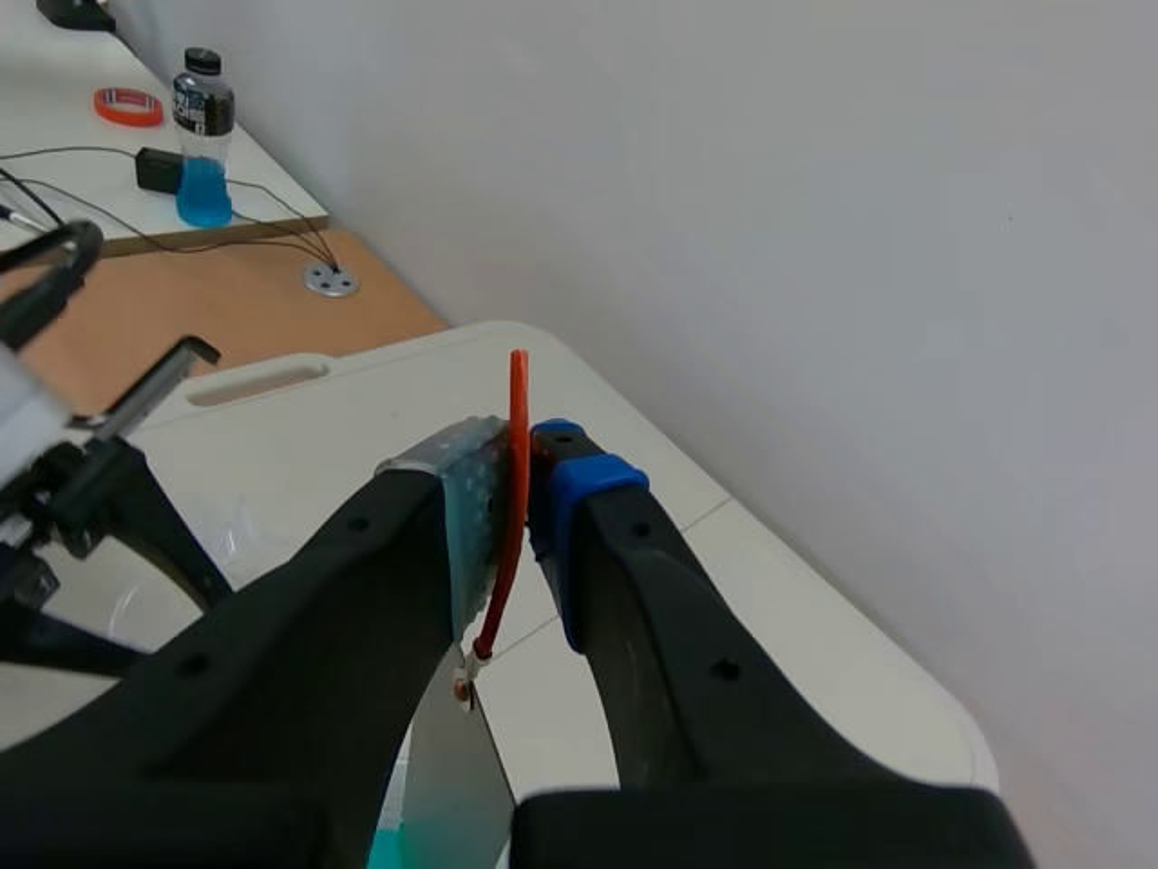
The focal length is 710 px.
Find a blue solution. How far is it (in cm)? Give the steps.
Location: (203, 198)
Edges: (204, 158), (204, 227)
Size in pixels = 227 - 158 = 69 px
Real size: about 9.3 cm
Depth = focal length * real size / size in pixels = 710 * 9.3 / 69 = 95.7 cm
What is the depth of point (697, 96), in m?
0.651
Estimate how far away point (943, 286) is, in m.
0.565
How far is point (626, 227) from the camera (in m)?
0.751
